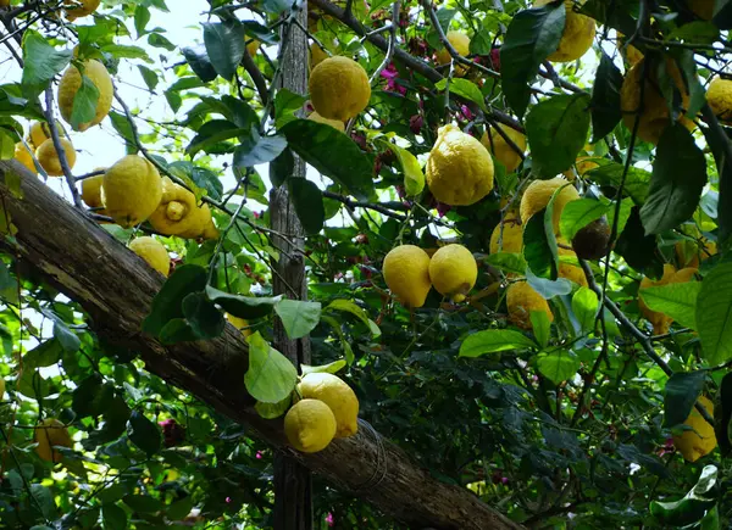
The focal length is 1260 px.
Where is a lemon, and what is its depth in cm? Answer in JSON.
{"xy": [650, 101], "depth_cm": 115.8}
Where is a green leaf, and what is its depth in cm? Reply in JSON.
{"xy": [674, 180], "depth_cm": 113.1}
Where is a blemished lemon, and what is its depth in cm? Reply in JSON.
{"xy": [459, 168], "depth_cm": 170.5}
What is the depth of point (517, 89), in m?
1.201
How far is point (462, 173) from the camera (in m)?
1.705
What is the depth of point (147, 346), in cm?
206.4
